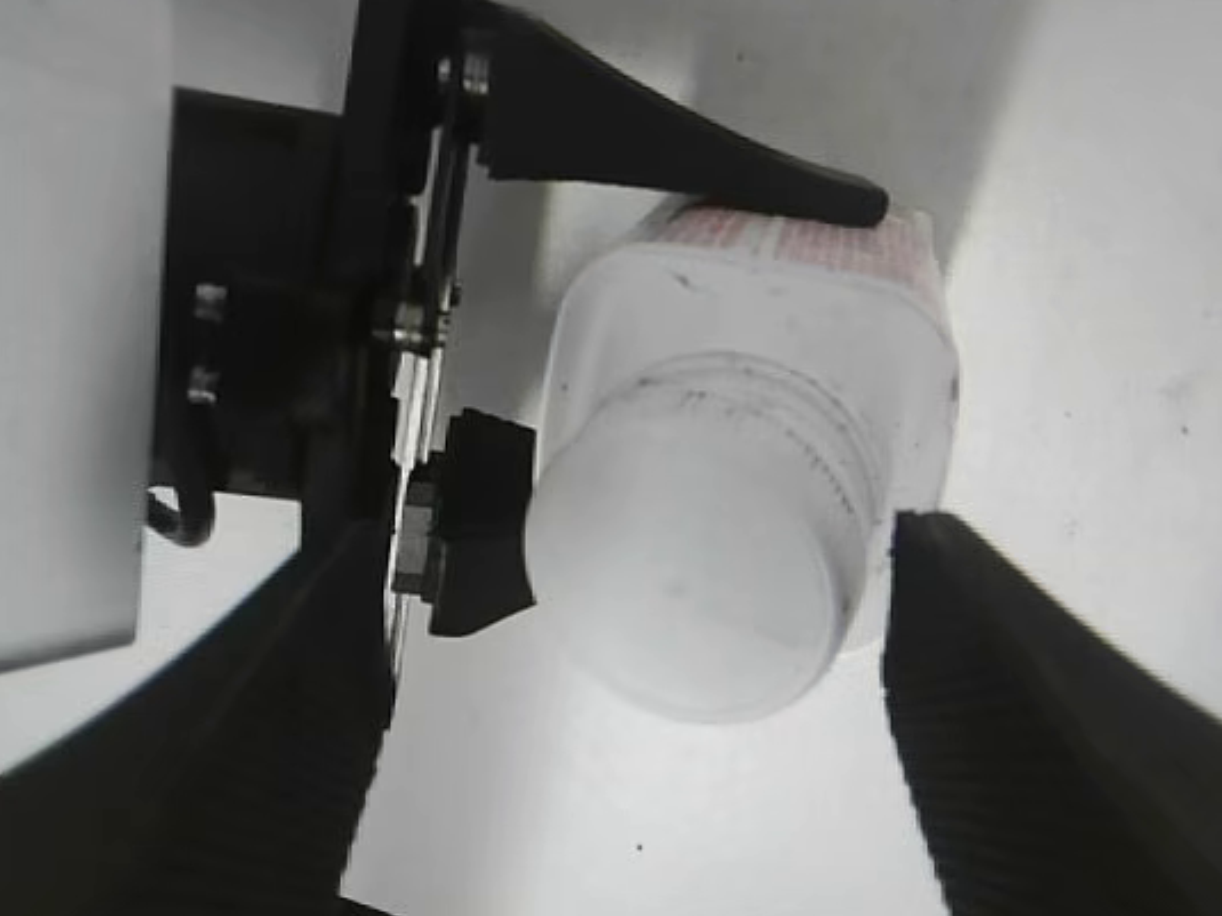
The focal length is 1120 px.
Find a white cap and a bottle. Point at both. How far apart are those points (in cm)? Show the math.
White cap: at (702, 521), depth ≈ 12.3 cm
Bottle: at (752, 382), depth ≈ 13.1 cm
Gap across the image ≈ 1.6 cm
Depth gap = 13.1 − 12.3 = 0.8 cm
Distance = √(gap across the image² + depth gap²) = √(1.6² + 0.8²) = 1.8 cm
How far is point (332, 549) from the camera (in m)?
0.107
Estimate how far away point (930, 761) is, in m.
0.106
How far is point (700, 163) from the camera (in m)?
0.173
